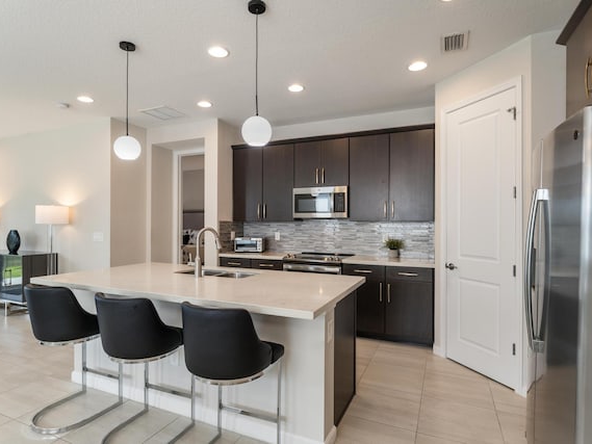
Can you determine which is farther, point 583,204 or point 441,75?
point 441,75

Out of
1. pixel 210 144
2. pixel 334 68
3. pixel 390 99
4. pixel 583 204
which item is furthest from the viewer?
pixel 210 144

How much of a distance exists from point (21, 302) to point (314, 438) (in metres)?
4.86

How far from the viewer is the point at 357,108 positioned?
166 inches

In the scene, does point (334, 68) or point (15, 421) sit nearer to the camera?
point (15, 421)

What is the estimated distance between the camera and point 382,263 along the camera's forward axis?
3740mm

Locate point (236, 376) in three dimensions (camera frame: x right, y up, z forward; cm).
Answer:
(-28, -74, 163)

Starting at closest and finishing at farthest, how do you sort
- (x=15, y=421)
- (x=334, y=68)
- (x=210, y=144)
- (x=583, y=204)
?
(x=583, y=204)
(x=15, y=421)
(x=334, y=68)
(x=210, y=144)

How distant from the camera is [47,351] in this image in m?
3.40

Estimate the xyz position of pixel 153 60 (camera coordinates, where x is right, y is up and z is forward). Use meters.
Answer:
(-1.22, 1.38, 2.90)

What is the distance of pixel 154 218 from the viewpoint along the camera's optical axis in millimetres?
5143

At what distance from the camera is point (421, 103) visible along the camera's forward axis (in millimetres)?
4010

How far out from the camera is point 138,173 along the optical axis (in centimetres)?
501

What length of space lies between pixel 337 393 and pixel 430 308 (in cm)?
175

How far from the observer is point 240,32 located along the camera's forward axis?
8.18 ft

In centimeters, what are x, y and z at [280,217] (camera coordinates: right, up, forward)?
(-21, 6, 465)

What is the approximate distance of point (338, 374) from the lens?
220 cm

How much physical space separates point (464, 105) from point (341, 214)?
5.84 ft

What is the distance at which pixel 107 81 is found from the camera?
3.33 m

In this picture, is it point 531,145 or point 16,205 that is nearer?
point 531,145

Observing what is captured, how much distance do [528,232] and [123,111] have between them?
14.6 feet

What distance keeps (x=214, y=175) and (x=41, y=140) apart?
292 cm

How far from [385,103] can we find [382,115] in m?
0.40
